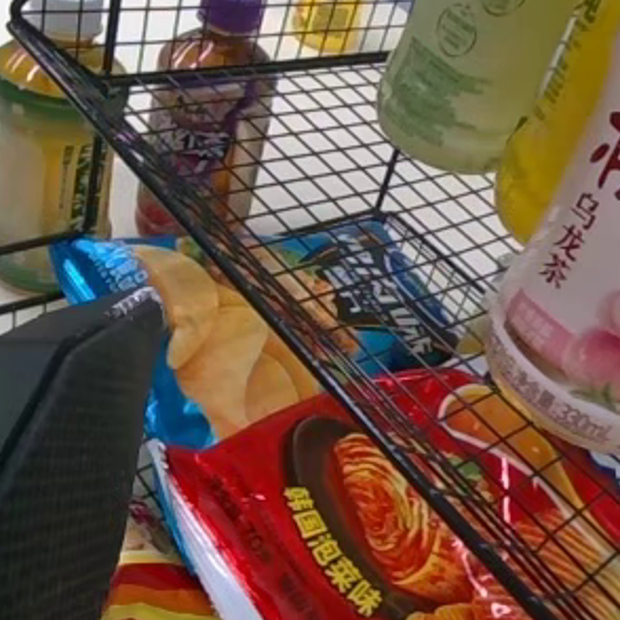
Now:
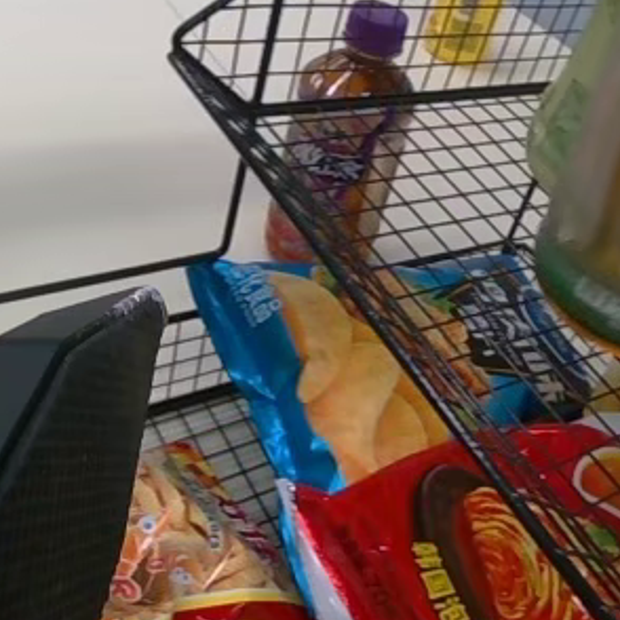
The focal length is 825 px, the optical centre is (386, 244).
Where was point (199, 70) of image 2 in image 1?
[41, 40]
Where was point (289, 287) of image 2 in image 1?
[155, 259]
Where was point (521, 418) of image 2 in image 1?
[391, 368]
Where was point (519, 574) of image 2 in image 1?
[390, 509]
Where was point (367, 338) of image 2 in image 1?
[235, 303]
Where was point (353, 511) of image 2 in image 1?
[224, 465]
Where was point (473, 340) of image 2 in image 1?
[340, 298]
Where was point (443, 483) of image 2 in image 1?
[314, 433]
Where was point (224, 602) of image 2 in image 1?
hidden
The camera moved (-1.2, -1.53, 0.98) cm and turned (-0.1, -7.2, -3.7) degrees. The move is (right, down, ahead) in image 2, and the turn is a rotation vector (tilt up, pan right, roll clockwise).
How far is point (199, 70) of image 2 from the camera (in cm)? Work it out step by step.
In image 1: (41, 40)
Lens distortion: small
Without the rotation = (41, 40) rotated by (0.1, 7.2, 3.7) degrees = (170, 29)
Shift in y = 29 - 70 = -41 px
Pixels from centre = 29 - 244 = -215 px
Depth = (focal length * move down - pixels from centre * move ahead) / shift = (825 * (-1.53) - (-215) * 0.98) / (-41) = (-1262.25 - (-210.7)) / (-41) = -1051.55 / (-41) = 25.6 cm
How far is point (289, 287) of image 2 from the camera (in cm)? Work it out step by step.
In image 1: (155, 259)
Lens distortion: small
Without the rotation = (155, 259) rotated by (0.1, 7.2, 3.7) degrees = (263, 246)
Shift in y = 246 - 287 = -41 px
Pixels from centre = 246 - 244 = 2 px
Depth = (focal length * move down - pixels from centre * move ahead) / shift = (825 * (-1.53) - 2 * 0.98) / (-41) = (-1262.25 - 1.96) / (-41) = -1264.21 / (-41) = 30.8 cm
